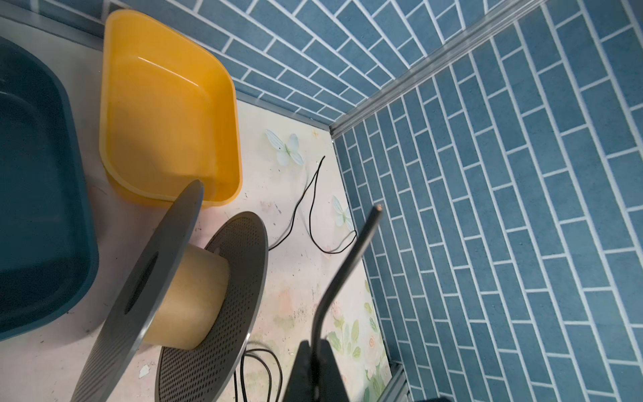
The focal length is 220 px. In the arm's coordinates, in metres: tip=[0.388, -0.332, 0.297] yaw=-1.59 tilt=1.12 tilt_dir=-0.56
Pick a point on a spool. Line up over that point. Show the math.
Spool: pixel (184, 319)
Where the gripper would land: (176, 338)
Offset right in the image ≈ 0.000 m
Offset up in the image ≈ 0.015 m
Image right, in the arm's axes = (cos(yaw), sin(yaw)) = (cos(-1.59), sin(-1.59)) = (-0.019, -1.000)
Image up, in the arm's axes = (-sin(yaw), cos(yaw)) = (1.000, -0.019)
Move = offset right · image right + offset up · image up = 0.000 · (-0.019, -1.000) + 0.015 · (1.000, -0.019) = (0.015, 0.000) m
Target = tip + move = (0.388, -0.332) + (0.015, 0.000) = (0.403, -0.332) m
Length of the move = √(0.015² + 0.000²) = 0.015 m
Lined up before moving (within 0.02 m)? 0.015 < 0.02, so yes
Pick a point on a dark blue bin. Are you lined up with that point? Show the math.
Dark blue bin: pixel (48, 238)
Where the gripper would land: (176, 338)
Offset right in the image ≈ -0.101 m
Offset up in the image ≈ 0.090 m
Image right, in the arm's axes = (cos(yaw), sin(yaw)) = (cos(-1.59), sin(-1.59)) = (-0.019, -1.000)
Image up, in the arm's axes = (-sin(yaw), cos(yaw)) = (1.000, -0.019)
Move = offset right · image right + offset up · image up = -0.101 · (-0.019, -1.000) + 0.090 · (1.000, -0.019) = (0.092, 0.099) m
Target = tip + move = (0.388, -0.332) + (0.092, 0.099) = (0.480, -0.233) m
Length of the move = √(0.092² + 0.099²) = 0.135 m
Lined up (within 0.02 m)? 0.135 ≥ 0.02, so no
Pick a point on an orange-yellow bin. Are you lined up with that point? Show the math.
Orange-yellow bin: pixel (168, 98)
Where the gripper would land: (176, 338)
Offset right in the image ≈ -0.042 m
Offset up in the image ≈ 0.324 m
Image right, in the arm's axes = (cos(yaw), sin(yaw)) = (cos(-1.59), sin(-1.59)) = (-0.019, -1.000)
Image up, in the arm's axes = (-sin(yaw), cos(yaw)) = (1.000, -0.019)
Move = offset right · image right + offset up · image up = -0.042 · (-0.019, -1.000) + 0.324 · (1.000, -0.019) = (0.325, 0.036) m
Target = tip + move = (0.388, -0.332) + (0.325, 0.036) = (0.713, -0.296) m
Length of the move = √(0.325² + 0.036²) = 0.327 m
Lined up (within 0.02 m)? 0.327 ≥ 0.02, so no
